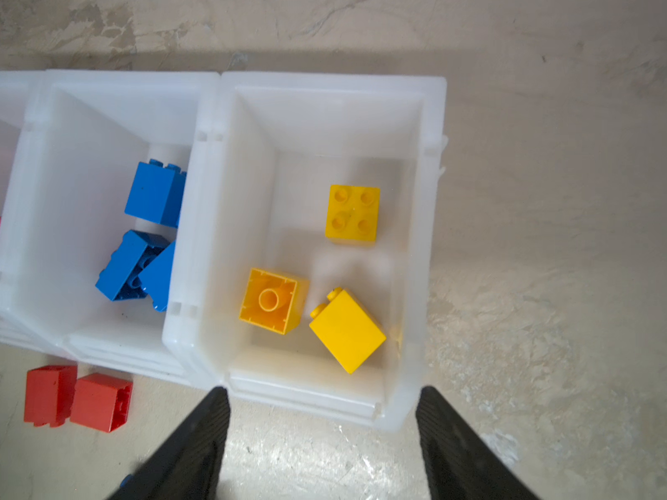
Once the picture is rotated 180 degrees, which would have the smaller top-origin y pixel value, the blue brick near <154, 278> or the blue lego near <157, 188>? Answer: the blue brick
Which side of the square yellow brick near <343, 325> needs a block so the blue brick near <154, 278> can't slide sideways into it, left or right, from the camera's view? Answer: left
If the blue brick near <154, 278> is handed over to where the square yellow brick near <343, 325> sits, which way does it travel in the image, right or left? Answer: right
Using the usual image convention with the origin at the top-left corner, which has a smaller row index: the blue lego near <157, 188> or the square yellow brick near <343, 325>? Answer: the blue lego
